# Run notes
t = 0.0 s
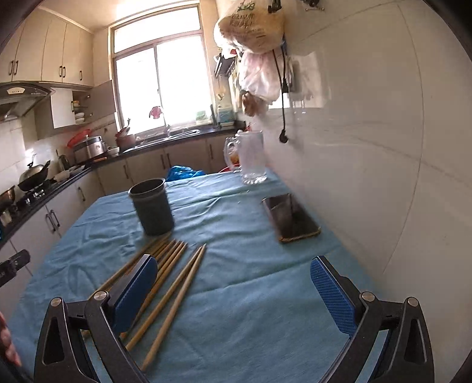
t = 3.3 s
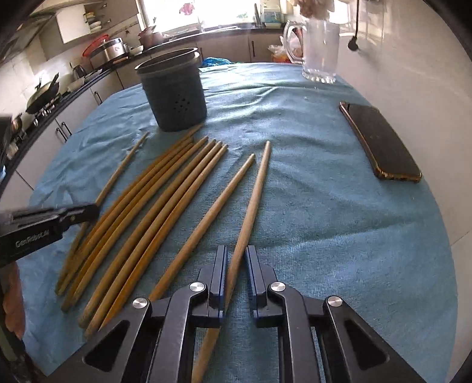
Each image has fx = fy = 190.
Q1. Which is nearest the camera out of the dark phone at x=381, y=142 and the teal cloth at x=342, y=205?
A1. the teal cloth

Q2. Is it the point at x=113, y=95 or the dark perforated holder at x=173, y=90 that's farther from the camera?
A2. the point at x=113, y=95

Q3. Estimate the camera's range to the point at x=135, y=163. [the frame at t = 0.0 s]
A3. approximately 143.6 cm

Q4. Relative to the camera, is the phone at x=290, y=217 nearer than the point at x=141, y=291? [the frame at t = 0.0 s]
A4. no

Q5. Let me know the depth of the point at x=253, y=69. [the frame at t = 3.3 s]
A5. approximately 38.1 cm

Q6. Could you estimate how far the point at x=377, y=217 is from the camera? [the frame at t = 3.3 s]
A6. approximately 12.9 cm

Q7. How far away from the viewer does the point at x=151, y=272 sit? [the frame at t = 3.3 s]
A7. approximately 12.2 cm

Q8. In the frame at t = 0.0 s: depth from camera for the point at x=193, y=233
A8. approximately 35.6 cm

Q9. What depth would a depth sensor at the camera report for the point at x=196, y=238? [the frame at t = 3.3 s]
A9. approximately 13.3 cm

